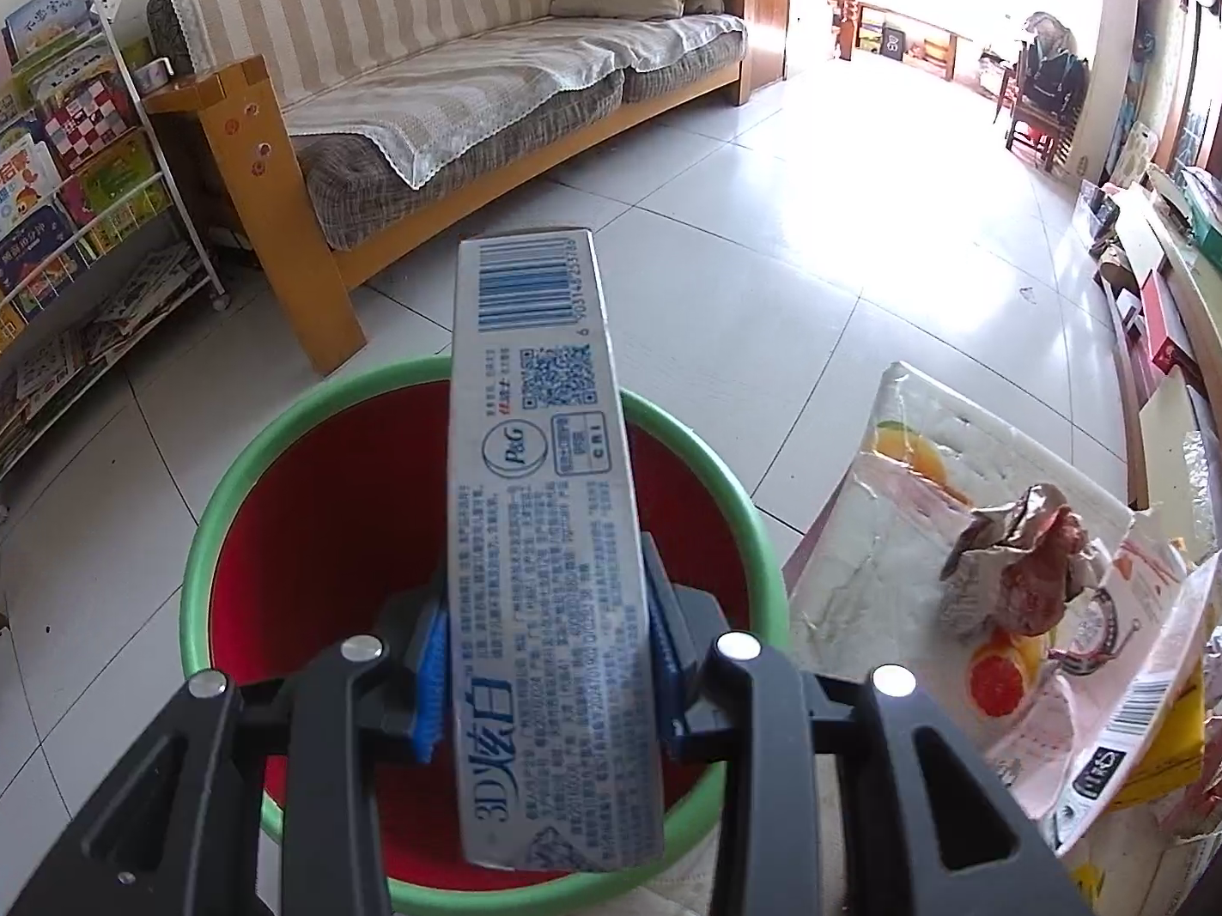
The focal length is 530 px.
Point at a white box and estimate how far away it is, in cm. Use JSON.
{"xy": [556, 742], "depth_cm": 7.7}
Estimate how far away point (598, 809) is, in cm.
7.0
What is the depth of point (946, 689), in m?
0.154
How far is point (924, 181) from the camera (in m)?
1.359
